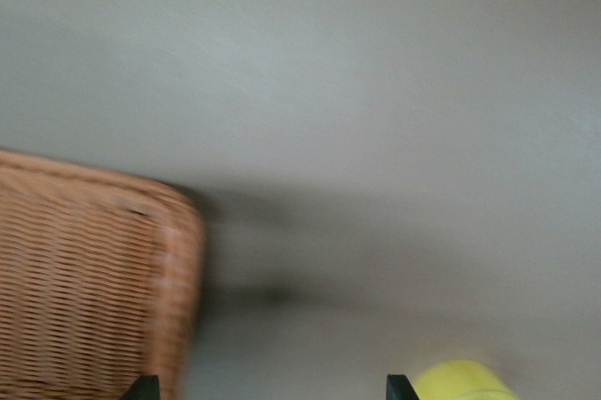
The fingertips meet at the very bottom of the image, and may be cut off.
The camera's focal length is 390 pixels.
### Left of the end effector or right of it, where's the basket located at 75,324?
Left.

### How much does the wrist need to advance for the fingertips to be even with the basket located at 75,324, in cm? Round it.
Approximately 17 cm.

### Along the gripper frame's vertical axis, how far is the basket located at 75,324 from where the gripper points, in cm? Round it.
3 cm down.

